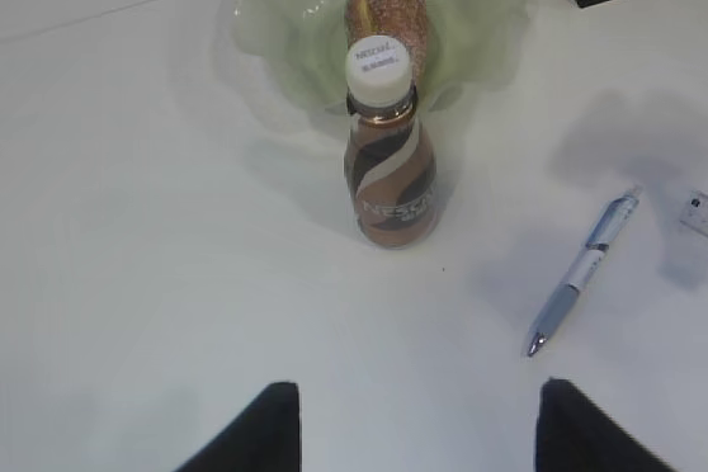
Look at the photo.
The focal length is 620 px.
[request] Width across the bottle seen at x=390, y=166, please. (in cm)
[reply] To grasp the bottle seen at x=390, y=166, the gripper must open about 4.7 cm.
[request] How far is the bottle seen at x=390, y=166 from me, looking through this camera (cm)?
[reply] The estimated depth of the bottle seen at x=390, y=166 from the camera is 34.7 cm.
